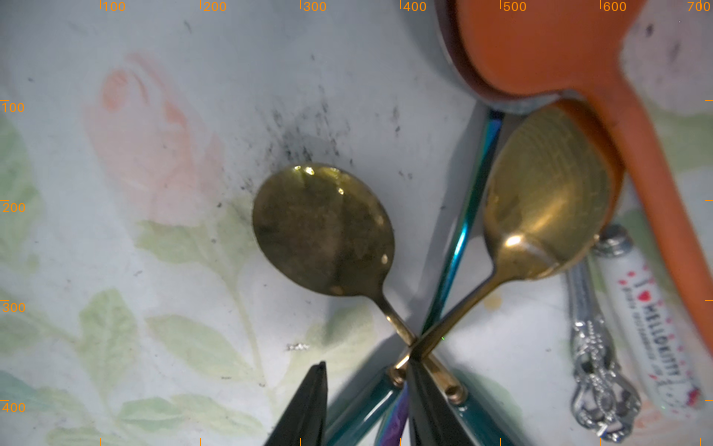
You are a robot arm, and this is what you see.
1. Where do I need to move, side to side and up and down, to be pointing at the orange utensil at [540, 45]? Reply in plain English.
42 millimetres to the right and 97 millimetres up in the end effector's frame.
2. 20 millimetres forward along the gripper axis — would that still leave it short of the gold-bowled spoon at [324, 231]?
no
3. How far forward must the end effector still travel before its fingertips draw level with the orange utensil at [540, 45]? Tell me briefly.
Roughly 7 millimetres.
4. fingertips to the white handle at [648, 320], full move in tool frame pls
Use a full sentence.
Move the gripper 97 millimetres to the right, 24 millimetres up and 0 millimetres forward.
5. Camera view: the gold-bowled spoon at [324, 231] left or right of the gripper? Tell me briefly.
Left!
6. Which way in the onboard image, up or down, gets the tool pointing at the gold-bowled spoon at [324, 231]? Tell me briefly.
Direction: up.
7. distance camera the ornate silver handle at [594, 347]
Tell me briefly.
Depth: 96 millimetres.
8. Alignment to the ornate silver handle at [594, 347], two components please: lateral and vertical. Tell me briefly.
Jog 91 millimetres to the right and 7 millimetres up.
